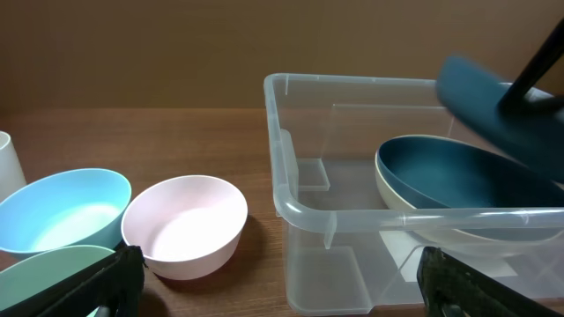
Could you estimate how far the light blue bowl at 63,211 is from the camera? Roughly is fine.

It's roughly 33 centimeters from the lens.

how far ahead along the gripper direction is the container at 353,245
Roughly is fine.

That'd be 7 centimeters.

Which way is the pink bowl at 185,217, left or right of the gripper jaws?

I'd say left.

